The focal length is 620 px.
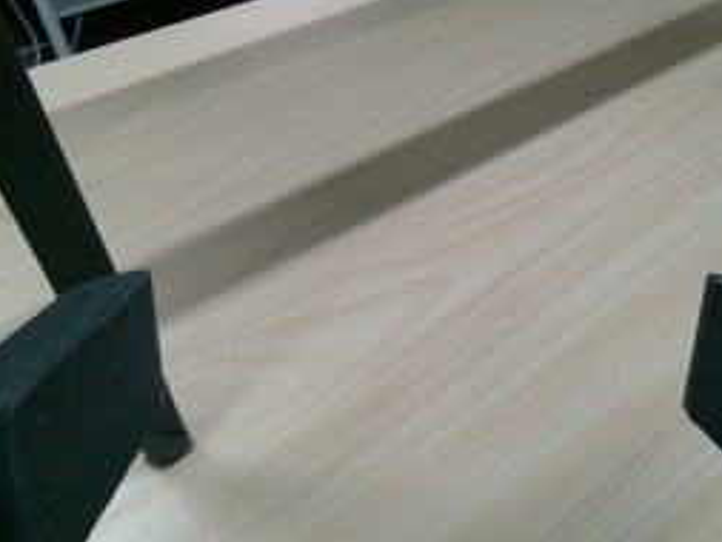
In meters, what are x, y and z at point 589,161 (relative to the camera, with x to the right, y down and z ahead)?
(0.115, -0.055, 0.311)

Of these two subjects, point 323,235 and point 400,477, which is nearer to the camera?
point 400,477

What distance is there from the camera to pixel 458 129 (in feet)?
1.123

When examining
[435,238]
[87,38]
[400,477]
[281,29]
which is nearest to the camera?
[400,477]

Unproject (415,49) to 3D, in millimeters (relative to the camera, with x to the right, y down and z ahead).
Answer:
(38, -153, 429)

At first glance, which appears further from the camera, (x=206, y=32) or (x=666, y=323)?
(x=206, y=32)

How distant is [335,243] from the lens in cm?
27.6

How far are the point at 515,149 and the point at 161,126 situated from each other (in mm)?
204

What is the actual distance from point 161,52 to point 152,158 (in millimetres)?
150

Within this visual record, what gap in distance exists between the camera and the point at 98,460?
80mm

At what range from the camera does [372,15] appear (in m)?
0.482

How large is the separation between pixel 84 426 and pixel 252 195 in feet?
0.789

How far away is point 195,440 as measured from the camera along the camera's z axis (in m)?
0.206

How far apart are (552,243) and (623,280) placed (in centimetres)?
3.4

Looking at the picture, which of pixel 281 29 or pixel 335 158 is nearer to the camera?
pixel 335 158

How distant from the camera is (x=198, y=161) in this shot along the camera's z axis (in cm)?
33.6

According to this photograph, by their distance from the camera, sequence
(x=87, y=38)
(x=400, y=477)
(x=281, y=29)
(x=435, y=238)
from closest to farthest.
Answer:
1. (x=400, y=477)
2. (x=435, y=238)
3. (x=281, y=29)
4. (x=87, y=38)

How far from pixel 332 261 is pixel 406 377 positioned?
7.1 centimetres

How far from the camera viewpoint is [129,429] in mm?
88

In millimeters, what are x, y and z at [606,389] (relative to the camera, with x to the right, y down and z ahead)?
(83, 40, 208)

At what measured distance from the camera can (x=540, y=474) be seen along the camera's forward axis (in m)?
0.187

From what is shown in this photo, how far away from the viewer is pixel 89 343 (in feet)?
0.253

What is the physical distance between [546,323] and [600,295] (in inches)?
1.09
